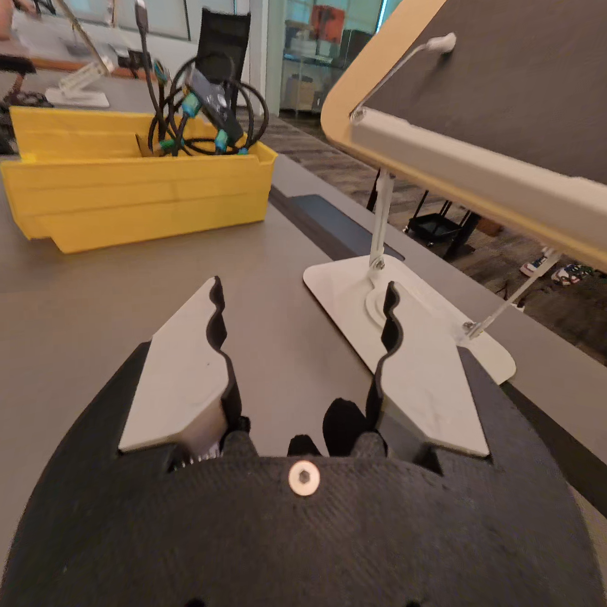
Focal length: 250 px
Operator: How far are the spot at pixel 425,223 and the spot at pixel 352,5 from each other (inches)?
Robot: 179.7 in.
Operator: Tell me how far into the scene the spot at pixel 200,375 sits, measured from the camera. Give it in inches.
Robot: 3.0 in.
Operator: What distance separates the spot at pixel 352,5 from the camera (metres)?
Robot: 4.063 m.
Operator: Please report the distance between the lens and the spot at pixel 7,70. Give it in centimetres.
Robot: 101.5 cm.
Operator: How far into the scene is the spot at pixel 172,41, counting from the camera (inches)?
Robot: 142.2 in.
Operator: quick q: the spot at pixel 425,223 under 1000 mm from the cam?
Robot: No.
